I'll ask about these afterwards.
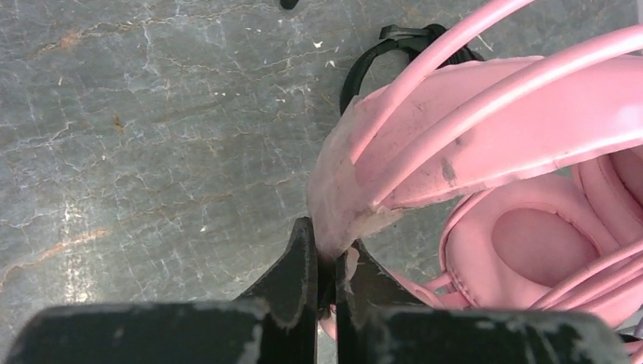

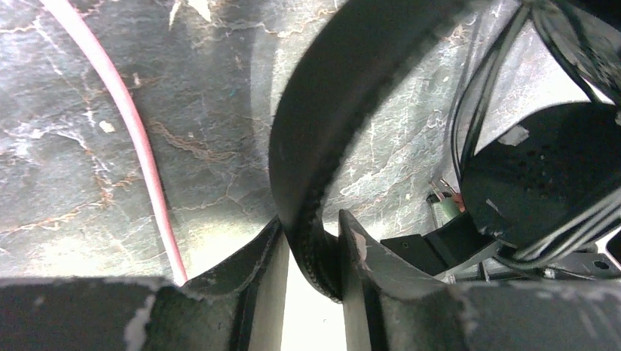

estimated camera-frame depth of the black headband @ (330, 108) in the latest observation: 3 inches.
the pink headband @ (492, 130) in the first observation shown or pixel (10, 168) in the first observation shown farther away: Pixel (10, 168) in the first observation shown.
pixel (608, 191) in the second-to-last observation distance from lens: 7 inches.
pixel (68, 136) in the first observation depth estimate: 14 inches.
